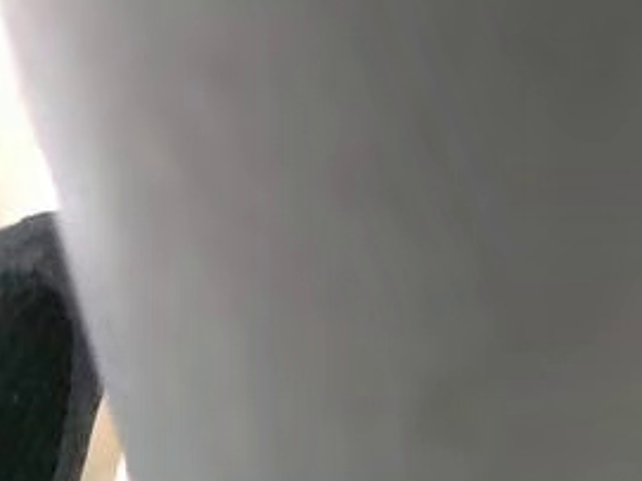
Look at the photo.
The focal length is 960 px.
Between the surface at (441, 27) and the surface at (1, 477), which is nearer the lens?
the surface at (441, 27)
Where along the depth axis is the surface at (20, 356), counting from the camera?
0.075 m
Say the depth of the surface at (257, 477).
0.065 m
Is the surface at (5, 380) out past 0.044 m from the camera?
yes
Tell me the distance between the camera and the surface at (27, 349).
0.076 m
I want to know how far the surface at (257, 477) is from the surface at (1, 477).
0.022 m
